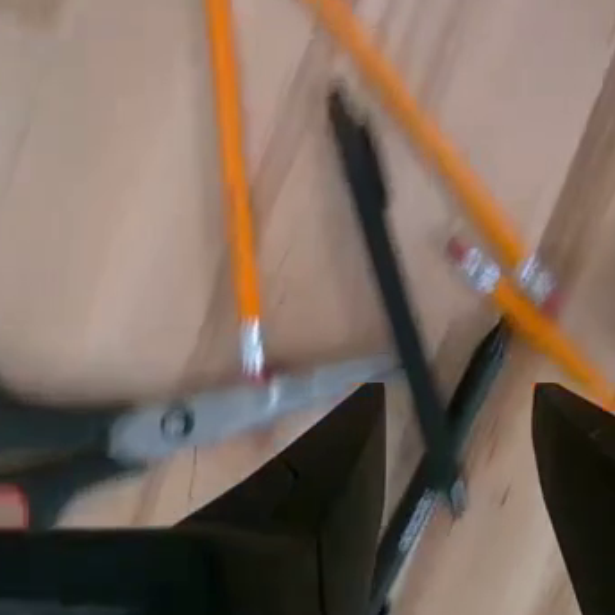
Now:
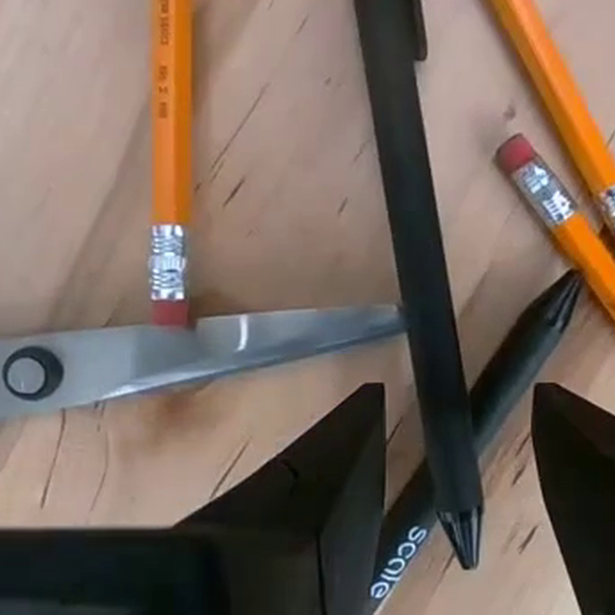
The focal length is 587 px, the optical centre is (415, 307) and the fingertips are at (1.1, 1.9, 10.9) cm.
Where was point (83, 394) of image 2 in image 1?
[206, 433]
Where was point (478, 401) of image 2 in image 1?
[453, 409]
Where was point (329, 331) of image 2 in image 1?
[353, 374]
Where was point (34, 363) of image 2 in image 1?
[178, 418]
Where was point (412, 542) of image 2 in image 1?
[422, 510]
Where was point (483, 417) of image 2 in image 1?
[457, 419]
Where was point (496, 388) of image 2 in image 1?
[464, 399]
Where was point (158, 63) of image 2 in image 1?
[231, 234]
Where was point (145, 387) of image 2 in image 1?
[244, 424]
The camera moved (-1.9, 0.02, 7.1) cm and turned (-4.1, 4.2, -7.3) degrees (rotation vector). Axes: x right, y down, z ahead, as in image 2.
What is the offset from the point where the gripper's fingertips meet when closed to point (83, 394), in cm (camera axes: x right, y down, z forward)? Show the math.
Same point in image 1: (206, 433)
Lens distortion: small
Corrected for the turn = (206, 433) rotated by (4.1, -4.2, 7.3) degrees = (147, 362)
Shift in x = 147 - 83 = 64 px
Pixels from centre = 147 - 415 = -268 px
Depth = (focal length * move right - pixels from centre * move ahead) / shift = (587 * (-1.9) - (-268) * 7.1) / 64 = (-1115.3 - (-1902.8)) / 64 = 787.5 / 64 = 12.3 cm
Right of the camera = (x - centre x) * depth / focal length = (83 - 415) * 12.3 / 587 = -7.0 cm
Down from the camera = (y - centre y) * depth / focal length = (394 - 307) * 12.3 / 587 = 1.8 cm
From the fingertips = (right, down, depth) - fingertips = (-7.0, 1.8, 12.3) - (1.1, 1.9, 10.9) = (-8.1, -0.1, 1.4) cm
Between the fingers? no
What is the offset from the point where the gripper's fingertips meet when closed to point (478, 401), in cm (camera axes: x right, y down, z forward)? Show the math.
Same point in image 1: (453, 409)
Lens distortion: small
Corrected for the turn = (453, 409) rotated by (4.1, -4.2, 7.3) degrees = (399, 367)
Shift in x = 399 - 478 = -79 px
Pixels from centre = 399 - 415 = -16 px
Depth = (focal length * move right - pixels from centre * move ahead) / shift = (587 * (-1.9) - (-16) * 7.1) / (-79) = (-1115.3 - (-113.6)) / (-79) = -1001.7 / (-79) = 12.7 cm
Right of the camera = (x - centre x) * depth / focal length = (478 - 415) * 12.7 / 587 = 1.4 cm
Down from the camera = (y - centre y) * depth / focal length = (401 - 307) * 12.7 / 587 = 2.0 cm
From the fingertips = (right, down, depth) - fingertips = (1.4, 2.0, 12.7) - (1.1, 1.9, 10.9) = (0.3, 0.1, 1.8) cm
Between the fingers? no
